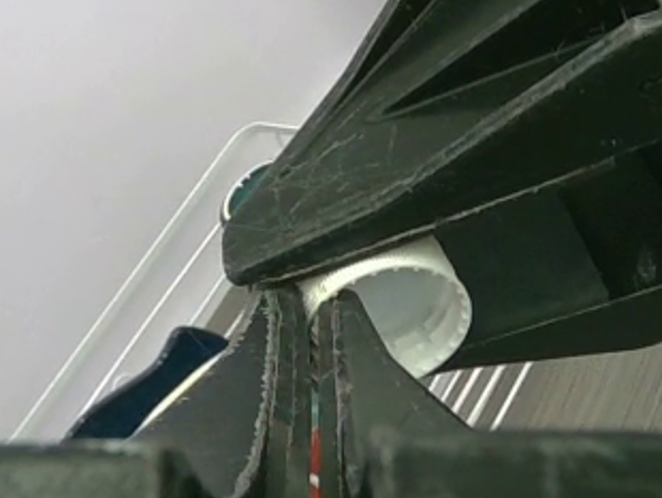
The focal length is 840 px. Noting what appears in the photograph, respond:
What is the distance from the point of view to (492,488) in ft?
0.11

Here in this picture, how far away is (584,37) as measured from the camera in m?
0.14

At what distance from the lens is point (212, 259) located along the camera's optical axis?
0.77 m

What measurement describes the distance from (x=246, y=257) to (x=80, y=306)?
0.60m

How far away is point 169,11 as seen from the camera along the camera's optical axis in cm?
72.4

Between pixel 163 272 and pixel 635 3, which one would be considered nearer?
pixel 635 3

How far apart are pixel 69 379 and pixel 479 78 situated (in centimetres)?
62.6

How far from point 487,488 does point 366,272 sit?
10.8cm

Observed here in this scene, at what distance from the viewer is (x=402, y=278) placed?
15.1 centimetres

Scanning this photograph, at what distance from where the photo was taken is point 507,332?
0.16 m

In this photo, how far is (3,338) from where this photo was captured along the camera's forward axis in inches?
26.25

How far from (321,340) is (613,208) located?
75mm

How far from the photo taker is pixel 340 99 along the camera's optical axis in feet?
0.50

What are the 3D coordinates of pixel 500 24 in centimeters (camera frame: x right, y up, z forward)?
(2.9, 3.8, 14.1)

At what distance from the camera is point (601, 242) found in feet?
0.54

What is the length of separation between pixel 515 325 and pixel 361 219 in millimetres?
43

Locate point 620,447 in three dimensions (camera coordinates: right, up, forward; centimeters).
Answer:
(1.2, -0.8, 3.6)

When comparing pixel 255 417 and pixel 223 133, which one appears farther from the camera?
pixel 223 133

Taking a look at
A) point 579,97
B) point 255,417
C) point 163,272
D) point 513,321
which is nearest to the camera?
point 255,417

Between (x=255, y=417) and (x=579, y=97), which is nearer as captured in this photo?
(x=255, y=417)

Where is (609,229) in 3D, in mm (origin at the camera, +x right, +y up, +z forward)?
(55, 4, 166)

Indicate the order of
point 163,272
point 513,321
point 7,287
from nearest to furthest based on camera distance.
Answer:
point 513,321 < point 7,287 < point 163,272

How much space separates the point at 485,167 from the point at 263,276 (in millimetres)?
41
